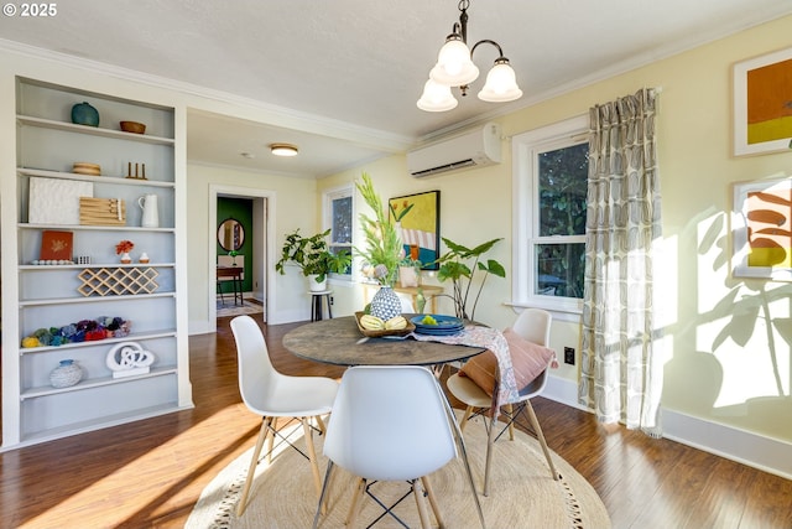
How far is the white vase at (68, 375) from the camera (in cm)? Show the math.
Opposite edges: (50, 375), (83, 375)
Real size ≈ 22.4 cm
Size in the image = 83 − 50 = 33 px
Focal length ≈ 370 px
Depth = focal length × real size ÷ size in the image = 370 × 22.4 ÷ 33 = 251.2 cm
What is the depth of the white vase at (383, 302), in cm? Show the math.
Opposite edges: (385, 286), (385, 321)
Real size ≈ 18.5 cm
Size in the image = 321 − 286 = 35 px
Depth = focal length × real size ÷ size in the image = 370 × 18.5 ÷ 35 = 195.6 cm
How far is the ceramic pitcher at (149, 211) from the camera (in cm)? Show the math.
Opposite edges: (147, 194), (149, 228)
Real size ≈ 25.1 cm
Size in the image = √((149 − 147)² + (228 − 194)²) = 34 px
Depth = focal length × real size ÷ size in the image = 370 × 25.1 ÷ 34 = 273.1 cm
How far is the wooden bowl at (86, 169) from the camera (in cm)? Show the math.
Opposite edges: (72, 167), (101, 170)
Real size ≈ 20.0 cm
Size in the image = √((101 − 72)² + (170 − 167)²) = 29 px
Depth = focal length × real size ÷ size in the image = 370 × 20.0 ÷ 29 = 255.2 cm
